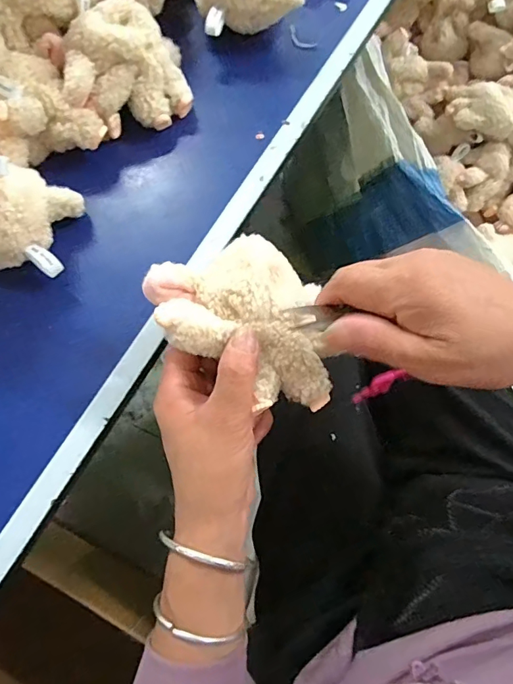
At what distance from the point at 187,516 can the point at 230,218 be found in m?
0.253

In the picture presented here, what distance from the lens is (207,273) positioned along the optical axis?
30.2 centimetres

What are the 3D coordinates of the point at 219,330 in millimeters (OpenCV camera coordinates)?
(-23, -7, 280)

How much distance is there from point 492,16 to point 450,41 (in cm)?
6.2

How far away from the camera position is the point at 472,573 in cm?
32.9

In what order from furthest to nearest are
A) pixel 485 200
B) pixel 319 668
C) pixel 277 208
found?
pixel 277 208 → pixel 485 200 → pixel 319 668

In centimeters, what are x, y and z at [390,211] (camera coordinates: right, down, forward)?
(19.3, -18.8, 66.0)

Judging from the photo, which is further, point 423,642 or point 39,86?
point 39,86

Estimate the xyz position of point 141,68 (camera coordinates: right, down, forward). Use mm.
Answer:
(-98, -234, 391)

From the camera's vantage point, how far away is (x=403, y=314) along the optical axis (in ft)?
0.803

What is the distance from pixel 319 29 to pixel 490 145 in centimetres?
35.7

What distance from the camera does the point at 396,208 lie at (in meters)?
0.649

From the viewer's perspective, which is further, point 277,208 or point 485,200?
point 277,208

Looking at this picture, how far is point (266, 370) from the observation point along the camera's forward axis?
0.941ft

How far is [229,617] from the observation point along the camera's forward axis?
29.3 centimetres

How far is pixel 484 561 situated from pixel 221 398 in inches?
9.12

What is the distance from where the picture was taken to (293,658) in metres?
0.370

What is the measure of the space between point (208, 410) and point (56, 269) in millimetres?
176

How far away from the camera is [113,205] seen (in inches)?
16.17

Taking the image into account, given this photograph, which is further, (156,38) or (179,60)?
(179,60)

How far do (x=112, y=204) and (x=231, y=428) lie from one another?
0.250 m

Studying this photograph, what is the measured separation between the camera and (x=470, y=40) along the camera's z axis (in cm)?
71.6

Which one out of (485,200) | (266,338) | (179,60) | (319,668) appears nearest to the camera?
(266,338)
